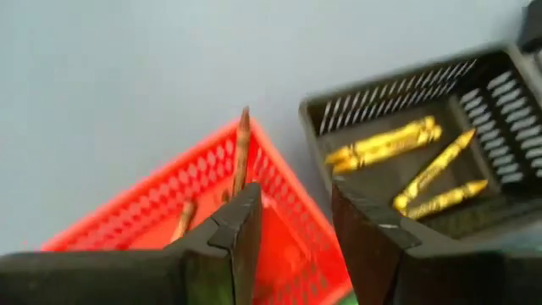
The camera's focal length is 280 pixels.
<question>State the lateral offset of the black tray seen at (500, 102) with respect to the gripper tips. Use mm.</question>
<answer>157 mm to the right</answer>
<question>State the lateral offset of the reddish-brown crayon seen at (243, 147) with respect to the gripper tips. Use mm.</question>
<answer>26 mm to the left</answer>
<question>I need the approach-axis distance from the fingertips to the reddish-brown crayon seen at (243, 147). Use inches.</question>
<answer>2.4 in</answer>
